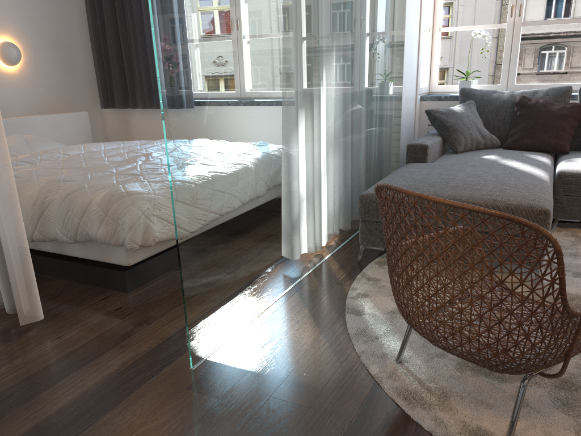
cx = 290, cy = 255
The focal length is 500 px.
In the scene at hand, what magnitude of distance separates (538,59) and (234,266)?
60059 mm

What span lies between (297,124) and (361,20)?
3.40 ft

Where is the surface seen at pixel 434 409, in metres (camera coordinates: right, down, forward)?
(0.47, 0.50, 1.62)

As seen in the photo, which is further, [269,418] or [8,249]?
[8,249]

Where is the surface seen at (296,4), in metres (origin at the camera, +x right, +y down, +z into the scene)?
(0.03, -1.13, 2.26)

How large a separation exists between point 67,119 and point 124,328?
3.14 meters

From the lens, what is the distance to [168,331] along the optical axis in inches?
86.2

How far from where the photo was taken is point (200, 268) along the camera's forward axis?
1.86 meters

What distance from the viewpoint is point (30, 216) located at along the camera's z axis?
2.58 meters

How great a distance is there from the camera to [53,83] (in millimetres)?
4890

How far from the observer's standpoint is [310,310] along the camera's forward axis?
2339 mm

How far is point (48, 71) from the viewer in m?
4.83

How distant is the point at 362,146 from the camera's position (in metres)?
3.30

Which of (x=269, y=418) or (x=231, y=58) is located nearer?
(x=269, y=418)

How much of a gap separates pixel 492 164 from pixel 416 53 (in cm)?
149

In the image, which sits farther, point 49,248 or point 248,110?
point 49,248

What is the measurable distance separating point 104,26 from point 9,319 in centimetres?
367

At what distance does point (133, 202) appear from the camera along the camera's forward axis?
7.97 feet

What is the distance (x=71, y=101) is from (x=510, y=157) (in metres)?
4.19

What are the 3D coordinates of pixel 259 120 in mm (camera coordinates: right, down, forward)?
(-130, -569, 2107)

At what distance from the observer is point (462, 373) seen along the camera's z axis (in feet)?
5.92

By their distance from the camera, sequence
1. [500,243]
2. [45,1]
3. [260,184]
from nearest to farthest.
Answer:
[500,243] < [260,184] < [45,1]

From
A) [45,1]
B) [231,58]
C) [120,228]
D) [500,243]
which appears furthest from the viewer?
[45,1]
